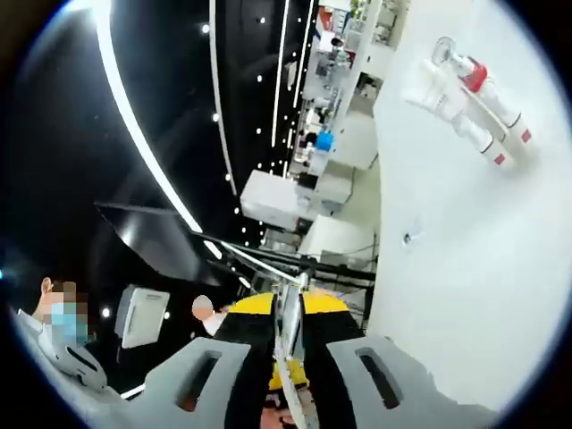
How far off is the surface at (370, 126) from the surface at (390, 94), in meters? Format: JSON
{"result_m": 1.98}
How far away from the viewer does the surface at (210, 217) sit, in meters? Format: JSON
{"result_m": 3.82}
quick q: the surface at (177, 71) farther from cam than the surface at (370, 126)? Format: JSON
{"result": false}
What's the range from the camera to the surface at (236, 207), in meters? Format: JSON
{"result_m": 4.78}
Let me check the distance from the surface at (210, 217) to the surface at (298, 204). Answer in meters. Format: JSON
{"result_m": 2.07}
depth from camera for the surface at (390, 94)
Answer in meters. Format: JSON
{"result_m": 0.62}
